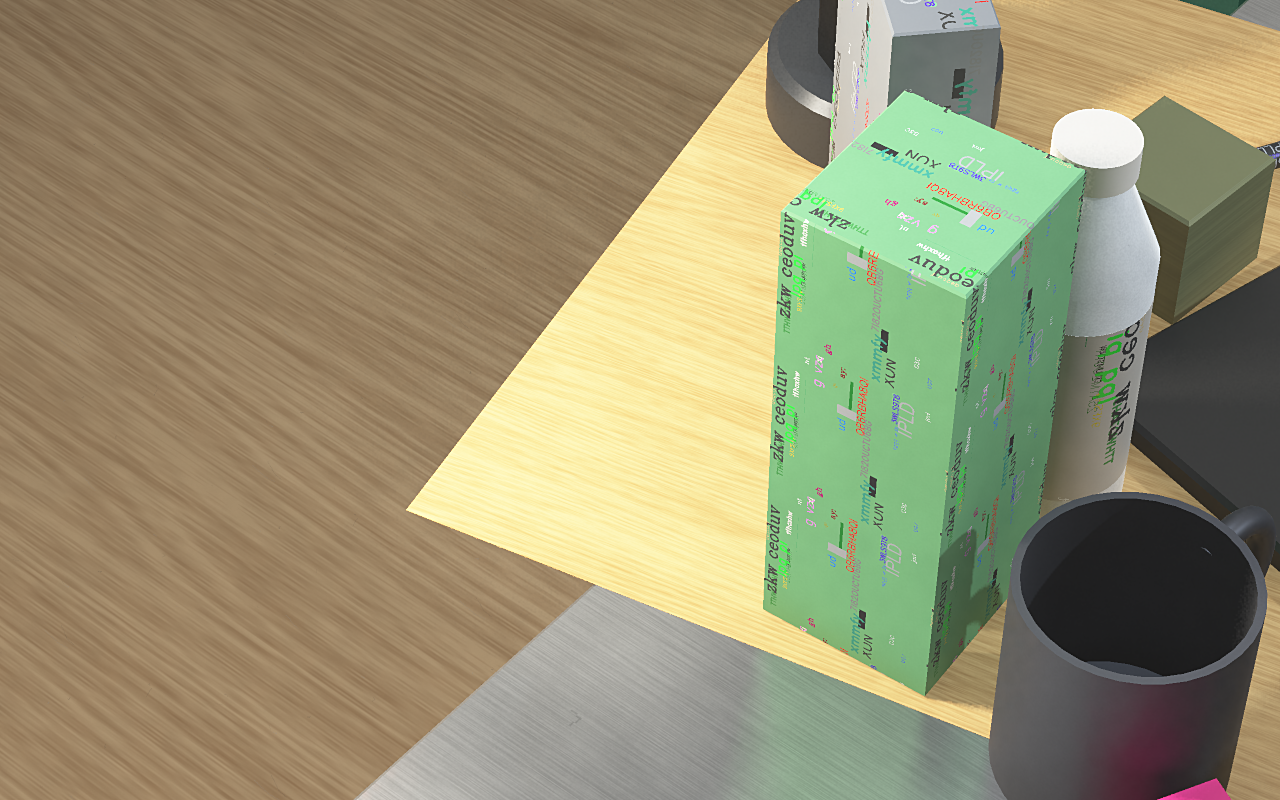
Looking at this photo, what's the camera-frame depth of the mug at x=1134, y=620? 106.2 centimeters
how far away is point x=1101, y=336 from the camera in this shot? 105.9 centimeters
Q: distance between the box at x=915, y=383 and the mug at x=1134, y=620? 14.3 centimeters
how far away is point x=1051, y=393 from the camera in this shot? 104.5 centimeters
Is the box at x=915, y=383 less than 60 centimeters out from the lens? no
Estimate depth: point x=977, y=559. 105.6 centimeters
